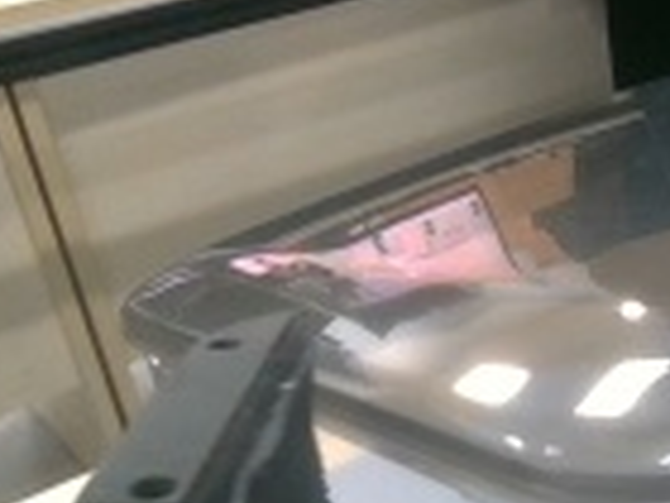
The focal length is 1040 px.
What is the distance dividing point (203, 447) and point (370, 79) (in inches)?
59.48

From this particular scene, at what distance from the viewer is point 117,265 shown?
1.460 meters

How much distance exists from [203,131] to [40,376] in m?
0.390

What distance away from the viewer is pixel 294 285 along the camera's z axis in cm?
19.1

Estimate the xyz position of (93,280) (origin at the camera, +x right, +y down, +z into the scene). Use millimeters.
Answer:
(-316, 41, 1447)

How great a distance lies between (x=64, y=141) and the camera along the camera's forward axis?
1.387 metres

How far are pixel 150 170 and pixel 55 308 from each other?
0.726 ft

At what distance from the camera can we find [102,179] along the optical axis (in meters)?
1.422

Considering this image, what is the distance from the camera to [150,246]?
1.474 meters

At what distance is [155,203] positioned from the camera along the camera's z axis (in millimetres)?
1463

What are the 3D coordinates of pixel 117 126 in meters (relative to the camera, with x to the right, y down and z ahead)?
(-0.276, -0.159, 1.414)

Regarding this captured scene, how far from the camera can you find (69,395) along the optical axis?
57.44 inches

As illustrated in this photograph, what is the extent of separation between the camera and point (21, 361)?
4.605 ft

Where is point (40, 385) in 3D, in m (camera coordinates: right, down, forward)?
(-0.382, 0.180, 1.428)

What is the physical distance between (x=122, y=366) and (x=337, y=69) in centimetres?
51.9

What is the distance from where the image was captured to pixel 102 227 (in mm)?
1437

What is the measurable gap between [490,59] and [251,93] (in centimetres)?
40.5

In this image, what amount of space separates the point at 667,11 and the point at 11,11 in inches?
31.87
